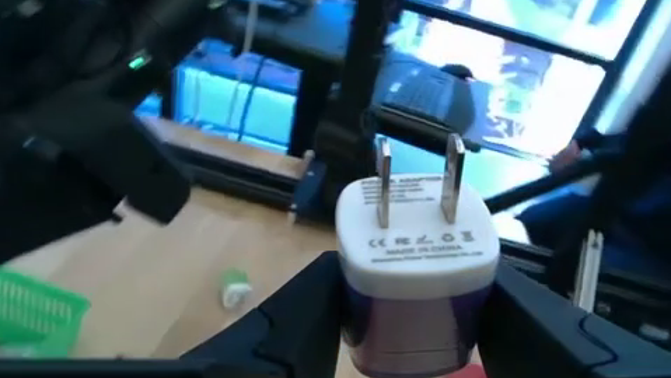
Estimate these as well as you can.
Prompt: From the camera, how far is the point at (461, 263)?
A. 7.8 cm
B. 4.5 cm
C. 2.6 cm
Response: A

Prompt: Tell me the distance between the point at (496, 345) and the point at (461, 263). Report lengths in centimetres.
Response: 2.0 cm.

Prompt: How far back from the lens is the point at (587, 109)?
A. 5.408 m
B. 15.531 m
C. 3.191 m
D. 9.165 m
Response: C

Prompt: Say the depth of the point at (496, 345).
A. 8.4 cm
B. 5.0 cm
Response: A

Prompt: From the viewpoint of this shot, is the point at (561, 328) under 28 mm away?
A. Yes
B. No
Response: B

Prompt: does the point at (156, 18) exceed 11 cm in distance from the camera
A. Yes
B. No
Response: A

